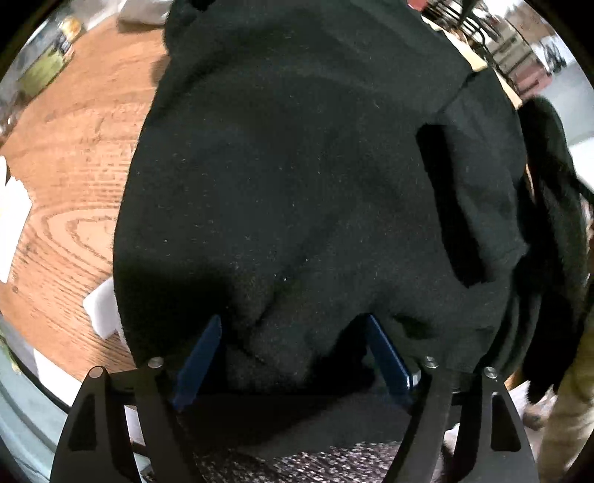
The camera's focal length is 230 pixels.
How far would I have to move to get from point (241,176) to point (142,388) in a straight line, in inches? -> Approx. 3.7in
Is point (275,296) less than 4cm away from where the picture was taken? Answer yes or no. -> No
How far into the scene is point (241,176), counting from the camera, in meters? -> Approx. 0.097m
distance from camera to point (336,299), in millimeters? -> Approx. 104mm
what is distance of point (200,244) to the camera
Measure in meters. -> Approx. 0.093m
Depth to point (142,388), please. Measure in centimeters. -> Approx. 5.2cm
